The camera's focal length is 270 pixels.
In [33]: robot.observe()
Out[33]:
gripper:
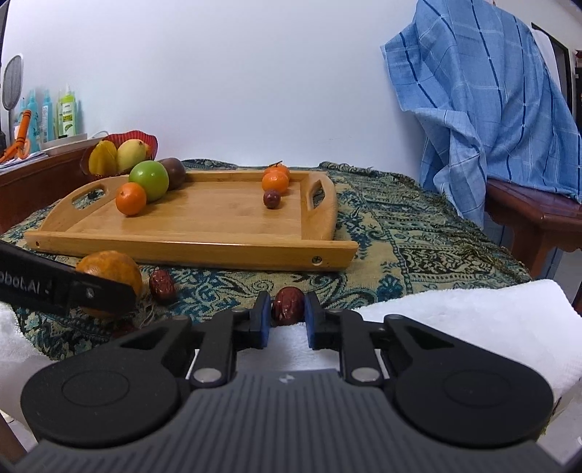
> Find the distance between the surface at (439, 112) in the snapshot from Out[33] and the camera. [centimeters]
51.3 centimetres
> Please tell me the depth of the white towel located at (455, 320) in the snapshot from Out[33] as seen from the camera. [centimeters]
14.8 centimetres
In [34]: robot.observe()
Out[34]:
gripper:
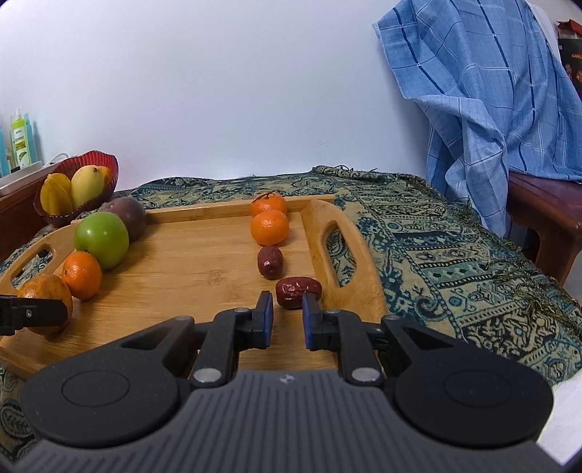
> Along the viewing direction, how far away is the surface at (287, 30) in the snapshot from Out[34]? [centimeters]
51.3 centimetres
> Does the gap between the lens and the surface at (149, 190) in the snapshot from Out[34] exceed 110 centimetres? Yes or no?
No
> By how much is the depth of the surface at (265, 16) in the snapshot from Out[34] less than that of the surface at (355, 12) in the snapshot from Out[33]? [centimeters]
8.9 centimetres
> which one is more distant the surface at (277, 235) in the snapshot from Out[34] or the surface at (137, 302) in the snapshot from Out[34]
The surface at (277, 235) in the snapshot from Out[34]
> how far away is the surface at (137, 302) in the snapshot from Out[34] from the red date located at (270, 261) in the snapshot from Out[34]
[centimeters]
11.4 centimetres
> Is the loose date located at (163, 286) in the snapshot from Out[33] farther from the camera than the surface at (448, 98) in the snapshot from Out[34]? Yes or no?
No
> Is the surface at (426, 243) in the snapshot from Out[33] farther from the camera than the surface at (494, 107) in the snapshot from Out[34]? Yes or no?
No
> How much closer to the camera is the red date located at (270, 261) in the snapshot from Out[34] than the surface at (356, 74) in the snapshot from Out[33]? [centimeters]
45.8 centimetres
